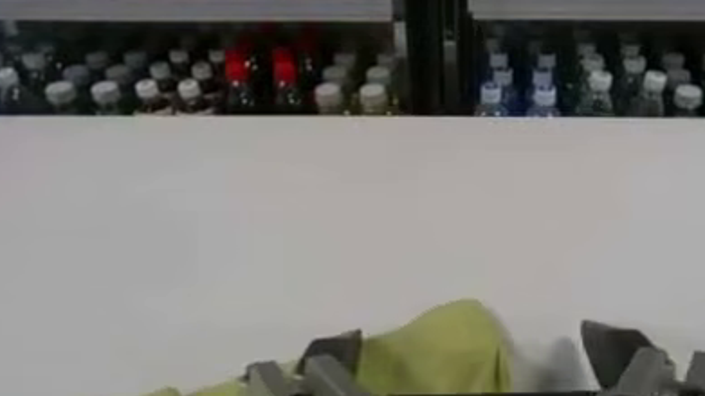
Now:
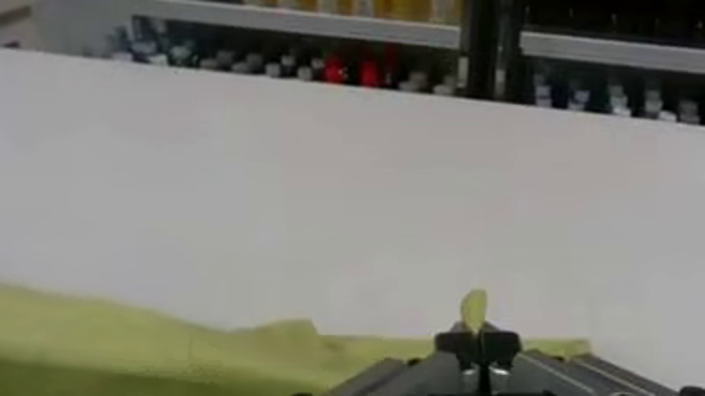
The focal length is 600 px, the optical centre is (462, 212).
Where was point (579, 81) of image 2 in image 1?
[542, 43]
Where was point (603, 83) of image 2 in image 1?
[571, 43]
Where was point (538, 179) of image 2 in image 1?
[580, 266]
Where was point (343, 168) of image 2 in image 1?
[228, 297]
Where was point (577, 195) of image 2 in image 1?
[658, 293]
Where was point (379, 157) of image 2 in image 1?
[294, 259]
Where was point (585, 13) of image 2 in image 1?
out of view
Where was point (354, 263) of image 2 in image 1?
out of view
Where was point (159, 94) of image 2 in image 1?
out of view
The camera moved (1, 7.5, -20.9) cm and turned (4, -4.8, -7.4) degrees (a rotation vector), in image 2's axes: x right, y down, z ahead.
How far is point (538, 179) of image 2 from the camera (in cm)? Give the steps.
Match in image 1: (580, 266)
Lens distortion: small
Corrected for the turn = (580, 266) rotated by (-4, 4.8, 7.4) degrees = (624, 329)
Disparity in y = 329 - 179 = 150 px
Pixels from centre = 329 - 212 = 117 px
Depth = (focal length * move down - pixels from centre * move ahead) / disparity = (600 * 7.5 - 117 * (-20.9)) / 150 = (4500 - (-2445.3)) / 150 = 6945.3 / 150 = 46.3 cm
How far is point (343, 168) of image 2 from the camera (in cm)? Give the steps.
Match in image 1: (228, 297)
Lens distortion: small
Corrected for the turn = (228, 297) rotated by (-4, 4.8, 7.4) degrees = (271, 310)
Disparity in y = 310 - 168 = 142 px
Pixels from centre = 310 - 212 = 98 px
Depth = (focal length * move down - pixels from centre * move ahead) / disparity = (600 * 7.5 - 98 * (-20.9)) / 142 = (4500 - (-2048.2)) / 142 = 6548.2 / 142 = 46.1 cm
